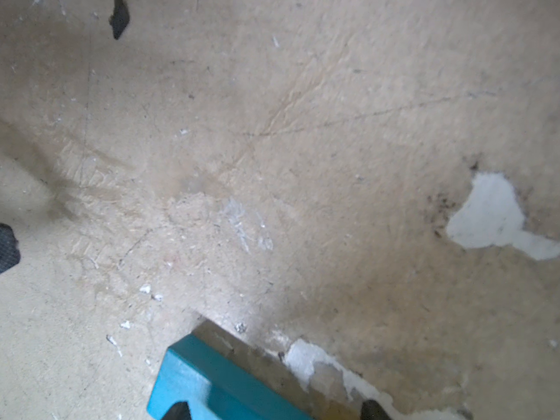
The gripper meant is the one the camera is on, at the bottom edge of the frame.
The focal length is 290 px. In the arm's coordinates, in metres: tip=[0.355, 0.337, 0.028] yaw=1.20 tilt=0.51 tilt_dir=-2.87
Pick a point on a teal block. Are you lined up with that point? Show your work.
Teal block: pixel (218, 388)
Where the gripper would land: (278, 409)
Offset right in the image ~ -0.021 m
Offset up in the image ~ 0.006 m
Image right, in the arm's axes = (cos(yaw), sin(yaw)) = (cos(1.20), sin(1.20)) = (0.362, 0.932)
Image up, in the arm's axes = (-sin(yaw), cos(yaw)) = (-0.932, 0.362)
Move = offset right * image right + offset up * image up = -0.021 * (0.362, 0.932) + 0.006 * (-0.932, 0.362) = (-0.013, -0.017) m
Target = tip + move = (0.355, 0.337) + (-0.013, -0.017) = (0.342, 0.320) m
Distance to move = sqrt((-0.013)**2 + (-0.017)**2) = 0.021 m
Lined up (within 0.02 m)? 0.021 >= 0.02, so no
